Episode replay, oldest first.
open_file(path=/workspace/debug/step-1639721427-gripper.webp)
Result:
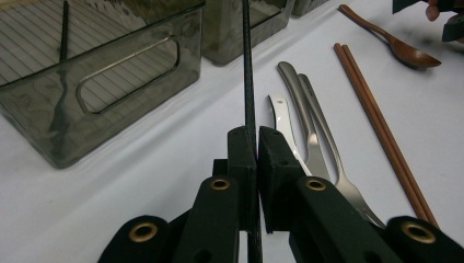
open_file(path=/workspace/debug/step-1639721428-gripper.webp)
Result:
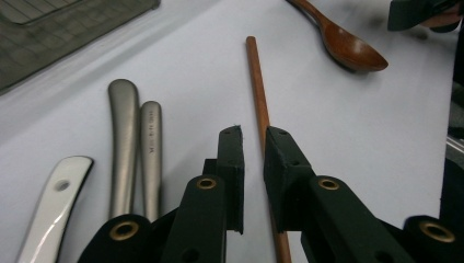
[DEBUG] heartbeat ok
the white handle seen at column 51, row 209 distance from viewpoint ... 104 mm
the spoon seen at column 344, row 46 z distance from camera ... 209 mm
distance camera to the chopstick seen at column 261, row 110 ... 162 mm
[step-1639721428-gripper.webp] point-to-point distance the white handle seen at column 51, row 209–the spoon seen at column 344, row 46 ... 235 mm
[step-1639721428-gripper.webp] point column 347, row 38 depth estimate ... 212 mm
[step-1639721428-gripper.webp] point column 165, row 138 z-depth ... 144 mm
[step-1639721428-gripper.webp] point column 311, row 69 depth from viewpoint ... 200 mm
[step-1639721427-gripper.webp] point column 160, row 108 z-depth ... 212 mm
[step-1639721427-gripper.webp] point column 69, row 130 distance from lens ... 150 mm
